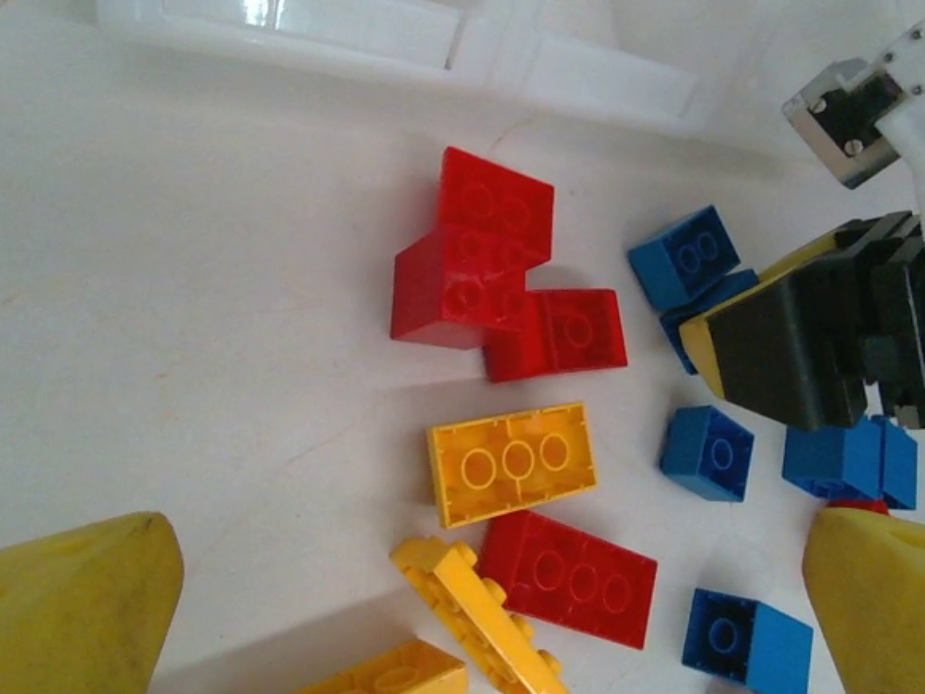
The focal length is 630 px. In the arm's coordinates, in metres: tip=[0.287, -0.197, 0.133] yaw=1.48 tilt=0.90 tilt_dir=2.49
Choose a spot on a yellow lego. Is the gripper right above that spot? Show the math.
Yellow lego: at (511, 463)
Spot straight below the gripper: (277, 517)
Gap right in the picture ≈ 0.071 m
Gap up in the picture ≈ 0.015 m
Picture right, in the arm's axes = (cos(yaw), sin(yaw)) = (cos(1.48), sin(1.48)) = (0.091, 0.996)
Picture up, in the arm's axes = (-sin(yaw), cos(yaw)) = (-0.996, 0.091)
Move = gap right * picture right + gap up * picture up = 0.071 * (0.091, 0.996) + 0.015 * (-0.996, 0.091) = (-0.008, 0.072) m
Target = tip + move = (0.287, -0.197) + (-0.008, 0.072) = (0.279, -0.125) m
Length of the move = sqrt((-0.008)^2 + 0.072^2) = 0.072 m
Lined up (within 0.02 m)? 0.072 >= 0.02, so no
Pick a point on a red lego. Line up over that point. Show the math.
Red lego: at (567, 575)
Spot straight below the gripper: (277, 517)
Gap right in the picture ≈ 0.093 m
Gap up in the picture ≈ -0.022 m
Picture right, in the arm's axes = (cos(yaw), sin(yaw)) = (cos(1.48), sin(1.48)) = (0.091, 0.996)
Picture up, in the arm's axes = (-sin(yaw), cos(yaw)) = (-0.996, 0.091)
Move = gap right * picture right + gap up * picture up = 0.093 * (0.091, 0.996) + (-0.022) * (-0.996, 0.091) = (0.030, 0.091) m
Target = tip + move = (0.287, -0.197) + (0.030, 0.091) = (0.317, -0.106) m
Length of the move = sqrt(0.030^2 + 0.091^2) = 0.096 m
Lined up to begin with (within 0.02 m)? 0.096 >= 0.02, so no
